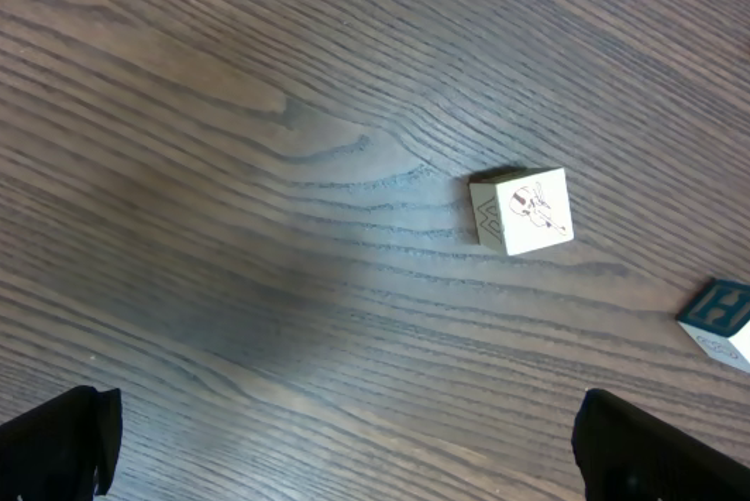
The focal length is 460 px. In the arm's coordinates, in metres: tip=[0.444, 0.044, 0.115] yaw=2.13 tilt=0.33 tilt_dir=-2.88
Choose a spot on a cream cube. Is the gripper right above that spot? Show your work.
Cream cube: at (523, 210)
Where the gripper would land: (301, 288)
Offset right in the picture ≈ 0.090 m
Offset up in the picture ≈ 0.038 m
Picture right, in the arm's axes = (cos(yaw), sin(yaw)) = (cos(2.13), sin(2.13)) = (-0.531, 0.848)
Picture up, in the arm's axes = (-sin(yaw), cos(yaw)) = (-0.848, -0.531)
Move = offset right · picture right + offset up · picture up = 0.090 · (-0.531, 0.848) + 0.038 · (-0.848, -0.531) = (-0.080, 0.056) m
New position = tip + move = (0.444, 0.044) + (-0.080, 0.056) = (0.364, 0.100) m
Length of the move = √((-0.080)² + 0.056²) = 0.098 m
Lined up (within 0.02 m)? 0.098 ≥ 0.02, so no
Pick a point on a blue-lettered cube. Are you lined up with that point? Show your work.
Blue-lettered cube: at (730, 323)
Where the gripper would land: (301, 288)
Offset right in the picture ≈ 0.200 m
Offset up in the picture ≈ -0.014 m
Picture right, in the arm's axes = (cos(yaw), sin(yaw)) = (cos(2.13), sin(2.13)) = (-0.531, 0.848)
Picture up, in the arm's axes = (-sin(yaw), cos(yaw)) = (-0.848, -0.531)
Move = offset right · picture right + offset up · picture up = 0.200 · (-0.531, 0.848) + (-0.014) · (-0.848, -0.531) = (-0.094, 0.177) m
New position = tip + move = (0.444, 0.044) + (-0.094, 0.177) = (0.350, 0.221) m
Length of the move = √((-0.094)² + 0.177²) = 0.200 m
Lined up (within 0.02 m)? 0.200 ≥ 0.02, so no
